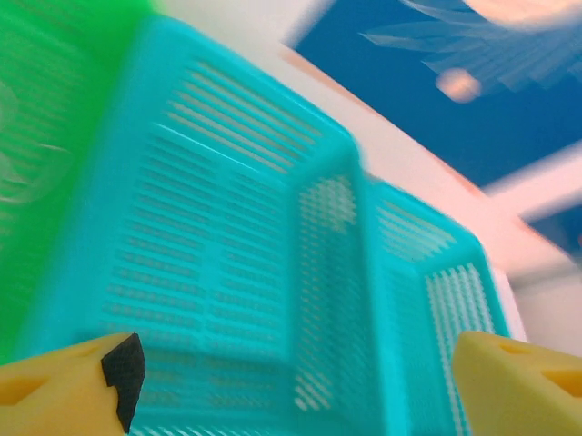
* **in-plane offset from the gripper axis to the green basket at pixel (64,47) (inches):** 8.9 left, 2.8 up
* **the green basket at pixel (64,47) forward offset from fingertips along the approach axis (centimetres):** 31.4
